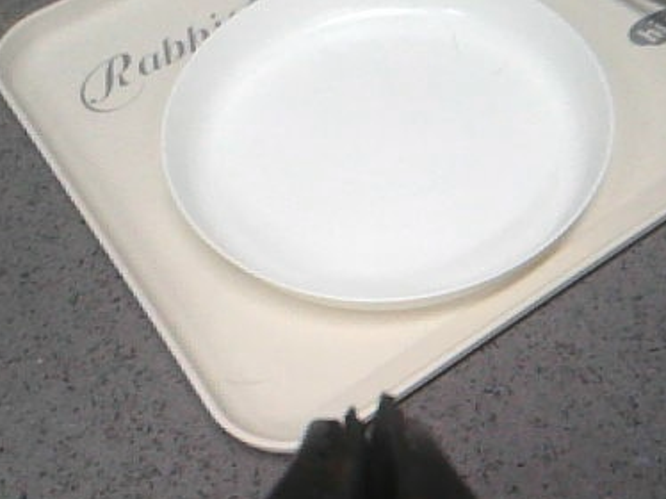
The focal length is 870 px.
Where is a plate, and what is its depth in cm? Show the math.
Position in the image: (389, 136)
Edge pixels: (162, 136), (611, 136)
Size in pixels = 611 - 162 = 449 px
True size ~ 18.1 cm
Depth = focal length * true size / size in pixels = 870 * 18.1 / 449 = 35.1 cm
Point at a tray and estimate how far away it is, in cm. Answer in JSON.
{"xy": [88, 66], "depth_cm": 41.0}
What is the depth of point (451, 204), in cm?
34.8
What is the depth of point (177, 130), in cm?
36.2
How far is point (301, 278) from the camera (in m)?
0.33
